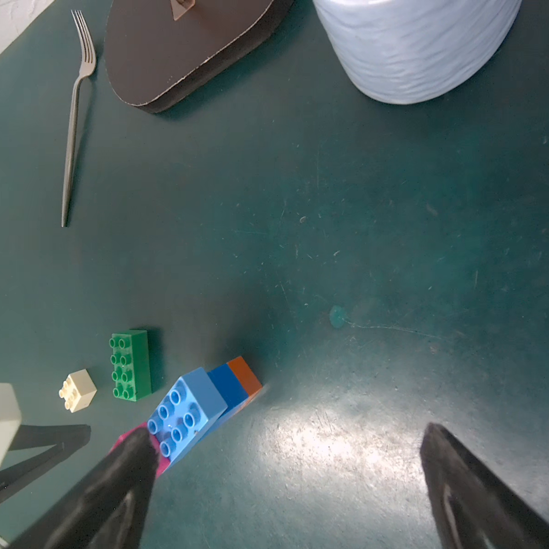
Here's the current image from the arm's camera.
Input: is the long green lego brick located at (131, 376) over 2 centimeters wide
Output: Yes
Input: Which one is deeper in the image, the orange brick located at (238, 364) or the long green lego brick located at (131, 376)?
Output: The long green lego brick
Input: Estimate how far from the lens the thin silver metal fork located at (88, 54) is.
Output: 36.4 centimeters
